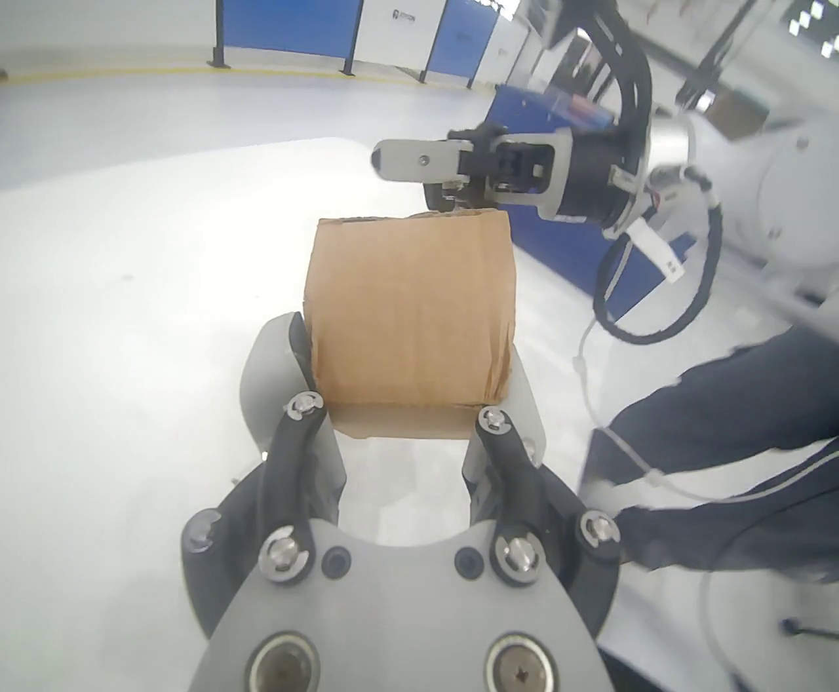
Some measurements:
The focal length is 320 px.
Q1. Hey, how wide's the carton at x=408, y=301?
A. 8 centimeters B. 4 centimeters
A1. A

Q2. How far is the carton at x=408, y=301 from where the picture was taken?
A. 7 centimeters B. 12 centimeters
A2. B

